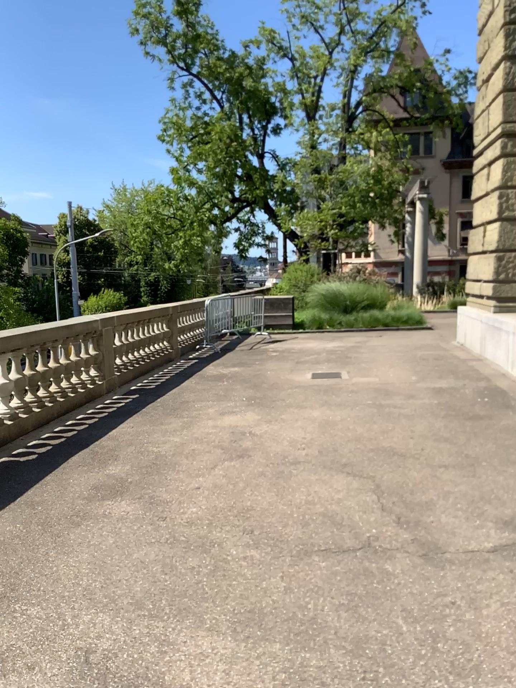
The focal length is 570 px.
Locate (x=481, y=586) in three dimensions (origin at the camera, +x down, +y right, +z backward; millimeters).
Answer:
(1191, 1070, -2725)

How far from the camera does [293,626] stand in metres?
2.48

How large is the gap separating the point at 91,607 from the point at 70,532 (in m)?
0.93

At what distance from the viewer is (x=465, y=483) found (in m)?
4.02

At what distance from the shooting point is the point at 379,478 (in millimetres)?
4172

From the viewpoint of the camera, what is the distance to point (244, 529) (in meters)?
3.46

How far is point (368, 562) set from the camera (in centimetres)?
302

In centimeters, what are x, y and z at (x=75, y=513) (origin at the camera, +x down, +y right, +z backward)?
(120, -123, -387)

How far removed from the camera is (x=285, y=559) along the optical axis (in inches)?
121

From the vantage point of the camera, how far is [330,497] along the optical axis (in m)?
3.88

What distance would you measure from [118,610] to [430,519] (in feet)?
6.23

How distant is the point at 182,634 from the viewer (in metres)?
2.47

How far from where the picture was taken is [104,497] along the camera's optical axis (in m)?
4.13

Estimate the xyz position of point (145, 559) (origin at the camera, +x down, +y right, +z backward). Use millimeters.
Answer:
(1238, -621, -3174)

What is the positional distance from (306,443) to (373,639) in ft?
8.70
